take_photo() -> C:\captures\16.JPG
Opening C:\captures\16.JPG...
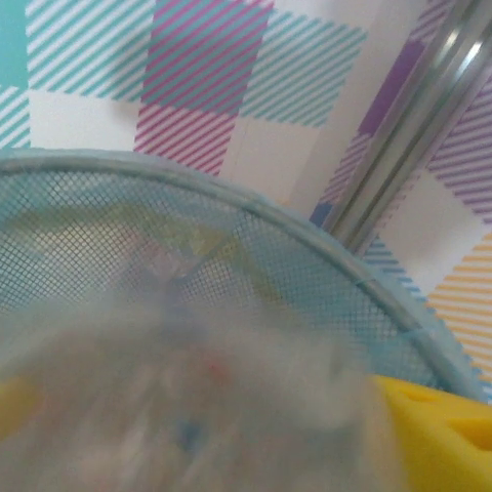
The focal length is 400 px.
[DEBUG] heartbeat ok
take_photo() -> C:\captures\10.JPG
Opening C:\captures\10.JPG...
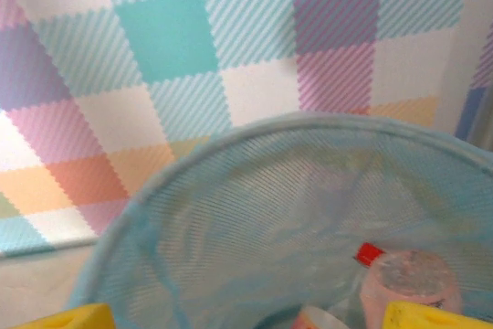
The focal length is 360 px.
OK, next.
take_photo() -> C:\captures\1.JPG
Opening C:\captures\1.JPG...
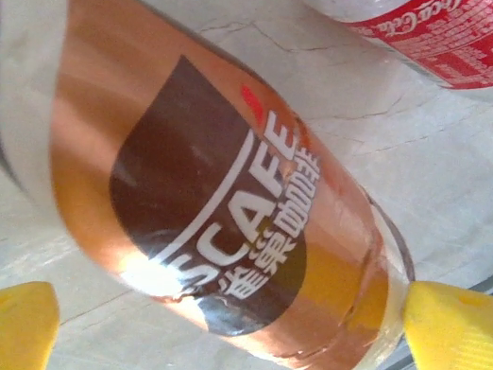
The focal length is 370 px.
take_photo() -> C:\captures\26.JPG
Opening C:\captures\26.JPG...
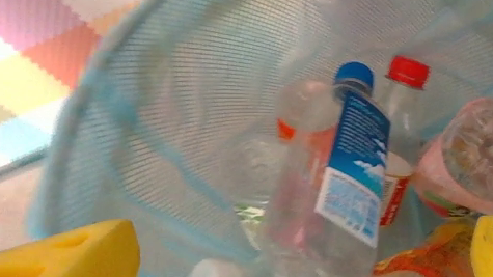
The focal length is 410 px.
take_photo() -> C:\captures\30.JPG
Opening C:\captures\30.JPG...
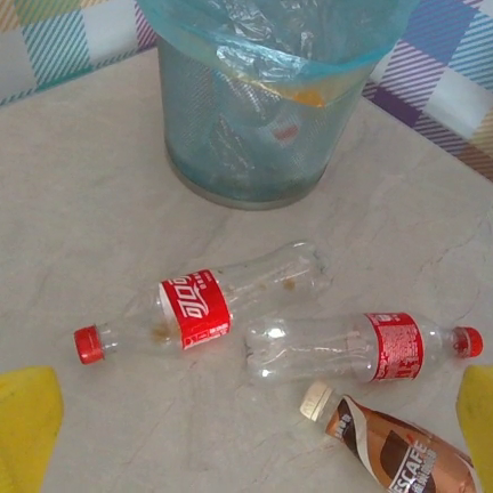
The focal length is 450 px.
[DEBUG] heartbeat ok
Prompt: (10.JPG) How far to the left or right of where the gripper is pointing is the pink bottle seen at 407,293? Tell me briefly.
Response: About 120 mm to the right.

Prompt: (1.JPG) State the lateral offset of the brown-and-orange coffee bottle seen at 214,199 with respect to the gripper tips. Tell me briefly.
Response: 3 mm to the left.

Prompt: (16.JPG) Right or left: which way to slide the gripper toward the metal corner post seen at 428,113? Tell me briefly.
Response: Right, I think.

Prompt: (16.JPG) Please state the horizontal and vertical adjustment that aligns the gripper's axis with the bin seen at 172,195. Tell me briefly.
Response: Move the gripper 10 mm to the left and 4 mm up.

